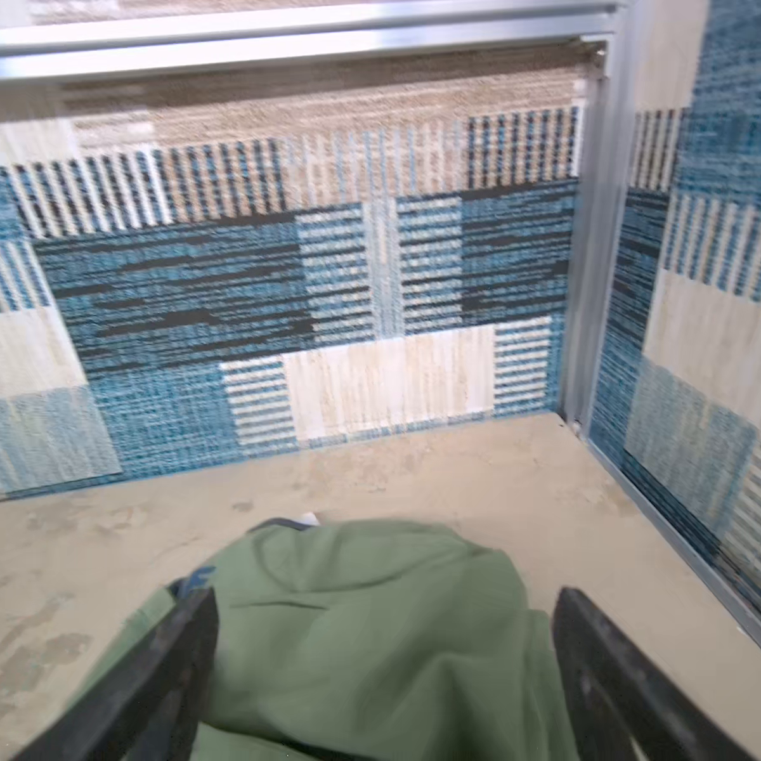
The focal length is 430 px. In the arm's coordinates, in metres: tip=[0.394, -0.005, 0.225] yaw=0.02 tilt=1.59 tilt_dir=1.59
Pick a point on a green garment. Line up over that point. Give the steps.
Green garment: pixel (385, 654)
Spot straight below the gripper: below the image
Offset right in the image ≈ -0.005 m
Offset up in the image ≈ 0.045 m
Image right, in the arm's axes = (cos(yaw), sin(yaw)) = (cos(0.02), sin(0.02)) = (1.000, 0.020)
Image up, in the arm's axes = (-sin(yaw), cos(yaw)) = (-0.020, 1.000)
Move = offset right · image right + offset up · image up = -0.005 · (1.000, 0.020) + 0.045 · (-0.020, 1.000) = (-0.006, 0.045) m
Goal = tip + move = (0.394, -0.005) + (-0.006, 0.045) = (0.388, 0.040) m
Distance to move = √((-0.006)² + 0.045²) = 0.045 m
Lined up before moving (within 0.02 m)? 0.045 ≥ 0.02, so no
